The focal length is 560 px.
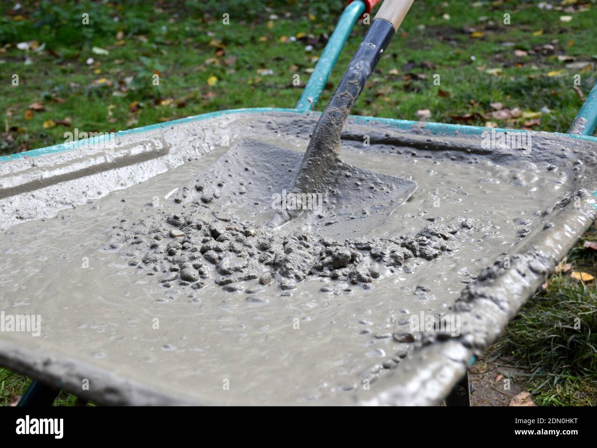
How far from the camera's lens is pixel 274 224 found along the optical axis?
1.57 meters

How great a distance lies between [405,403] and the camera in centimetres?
70

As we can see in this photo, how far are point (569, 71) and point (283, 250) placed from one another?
313cm

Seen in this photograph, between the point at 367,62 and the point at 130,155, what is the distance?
0.83 metres

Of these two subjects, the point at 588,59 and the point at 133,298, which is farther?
the point at 588,59

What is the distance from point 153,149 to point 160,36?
12.4 feet

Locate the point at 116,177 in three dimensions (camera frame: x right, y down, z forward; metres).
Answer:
(-0.59, -0.15, 1.79)

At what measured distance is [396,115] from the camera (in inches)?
135

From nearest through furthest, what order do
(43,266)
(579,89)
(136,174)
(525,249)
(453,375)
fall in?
1. (453,375)
2. (525,249)
3. (43,266)
4. (136,174)
5. (579,89)

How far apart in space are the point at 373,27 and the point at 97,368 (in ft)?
4.68

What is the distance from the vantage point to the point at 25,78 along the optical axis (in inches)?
179

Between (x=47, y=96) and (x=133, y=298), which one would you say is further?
(x=47, y=96)

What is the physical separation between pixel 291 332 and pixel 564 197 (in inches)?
33.7

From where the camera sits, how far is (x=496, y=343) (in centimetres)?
205

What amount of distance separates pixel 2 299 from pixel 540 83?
10.8ft

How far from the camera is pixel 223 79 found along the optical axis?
442 cm

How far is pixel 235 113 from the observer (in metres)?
2.23

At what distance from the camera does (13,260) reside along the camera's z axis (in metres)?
1.35

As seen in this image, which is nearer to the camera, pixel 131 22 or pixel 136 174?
pixel 136 174

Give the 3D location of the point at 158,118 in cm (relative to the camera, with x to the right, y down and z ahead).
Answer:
(-92, -69, 367)

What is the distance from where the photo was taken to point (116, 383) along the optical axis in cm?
75

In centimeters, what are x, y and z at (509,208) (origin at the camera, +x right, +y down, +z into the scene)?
(55, -4, 145)

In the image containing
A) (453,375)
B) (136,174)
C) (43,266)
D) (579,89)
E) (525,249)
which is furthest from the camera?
(579,89)
